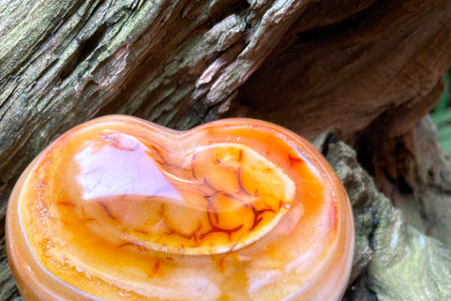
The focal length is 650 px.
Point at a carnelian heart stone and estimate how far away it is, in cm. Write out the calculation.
Location: (181, 253)
Endpoints: (7, 239), (350, 267)
Apparent span = √((350 - 7)² + (267 - 239)²) = 344 px
Real span ≈ 7.4 cm
Distance from the camera = focal length · real span / apparent span = 650 · 7.4 / 344 = 14.0 cm
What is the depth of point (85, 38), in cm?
16.4
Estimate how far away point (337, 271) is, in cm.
14.6
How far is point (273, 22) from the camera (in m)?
0.167
